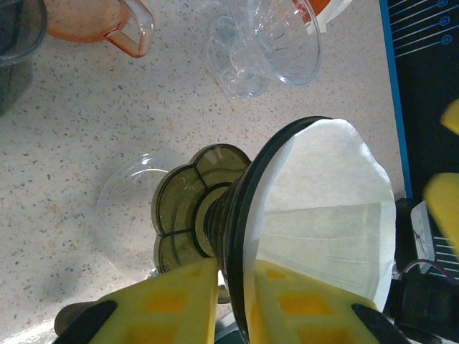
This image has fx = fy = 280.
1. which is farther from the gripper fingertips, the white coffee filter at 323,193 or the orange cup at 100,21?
orange cup
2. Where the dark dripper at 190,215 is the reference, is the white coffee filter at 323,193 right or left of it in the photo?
right
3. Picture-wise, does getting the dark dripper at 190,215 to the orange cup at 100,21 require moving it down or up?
up
